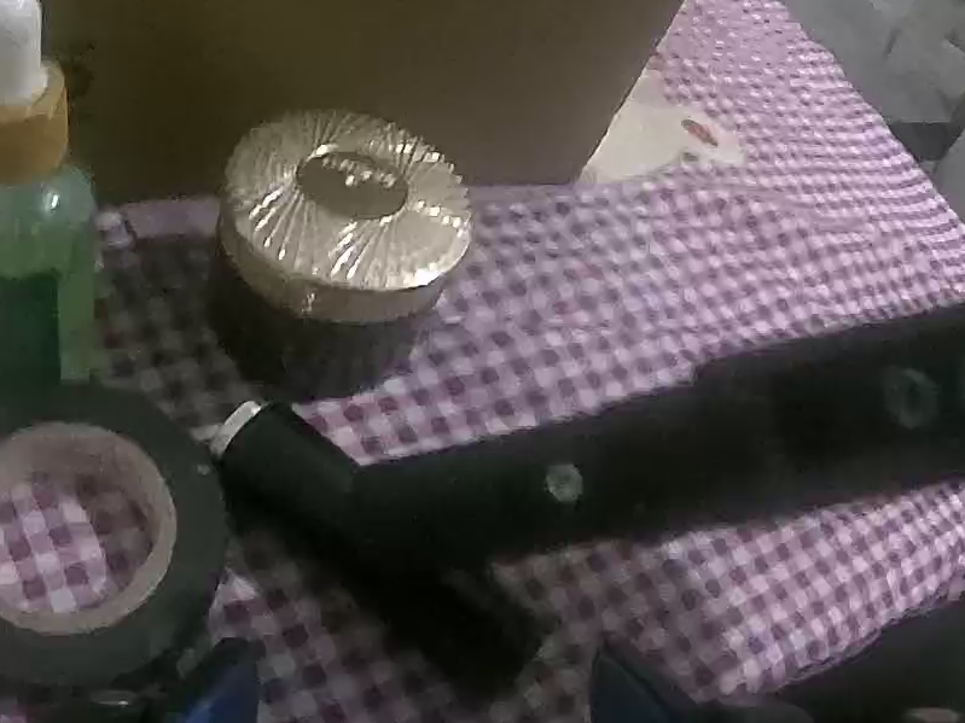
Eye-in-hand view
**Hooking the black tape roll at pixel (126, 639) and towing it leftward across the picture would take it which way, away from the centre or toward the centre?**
Away from the centre

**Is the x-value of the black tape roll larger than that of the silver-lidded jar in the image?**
No

